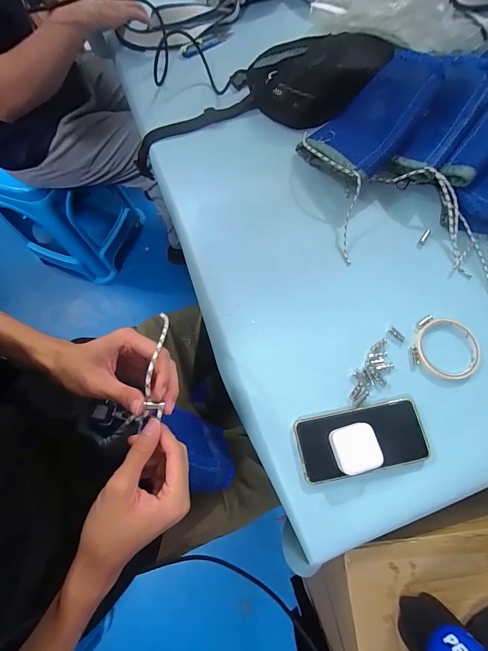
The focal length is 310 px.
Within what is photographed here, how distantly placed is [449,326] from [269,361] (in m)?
0.267

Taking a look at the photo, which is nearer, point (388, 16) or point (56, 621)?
point (56, 621)

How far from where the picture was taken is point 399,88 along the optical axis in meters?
0.490

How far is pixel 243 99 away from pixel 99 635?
1.465 metres

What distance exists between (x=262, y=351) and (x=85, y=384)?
0.766 ft

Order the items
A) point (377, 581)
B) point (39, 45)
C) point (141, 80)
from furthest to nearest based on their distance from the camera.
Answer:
point (141, 80) > point (39, 45) > point (377, 581)

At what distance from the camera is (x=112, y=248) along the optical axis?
122.2cm

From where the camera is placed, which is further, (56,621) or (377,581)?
(377,581)

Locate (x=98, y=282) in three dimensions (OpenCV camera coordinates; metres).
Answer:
(-0.606, -0.179, 1.284)

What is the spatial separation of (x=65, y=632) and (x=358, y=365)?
40.8 centimetres

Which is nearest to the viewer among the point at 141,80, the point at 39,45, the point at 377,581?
the point at 377,581

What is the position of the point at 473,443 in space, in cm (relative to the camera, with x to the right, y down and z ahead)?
(30.5, 15.7, 40.9)

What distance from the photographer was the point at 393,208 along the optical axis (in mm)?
509

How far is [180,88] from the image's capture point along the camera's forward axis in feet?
1.912

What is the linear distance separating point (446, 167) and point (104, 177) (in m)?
0.776

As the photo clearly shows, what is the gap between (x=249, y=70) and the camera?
0.568 metres

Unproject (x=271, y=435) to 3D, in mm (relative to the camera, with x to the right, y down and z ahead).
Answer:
(37, 148, 417)

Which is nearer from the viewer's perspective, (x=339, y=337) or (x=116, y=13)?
(x=339, y=337)

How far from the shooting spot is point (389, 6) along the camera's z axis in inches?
19.90

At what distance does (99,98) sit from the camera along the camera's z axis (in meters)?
0.853

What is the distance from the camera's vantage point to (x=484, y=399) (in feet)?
1.394

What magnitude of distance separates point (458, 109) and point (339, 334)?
0.399 metres

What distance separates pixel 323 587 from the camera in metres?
0.698
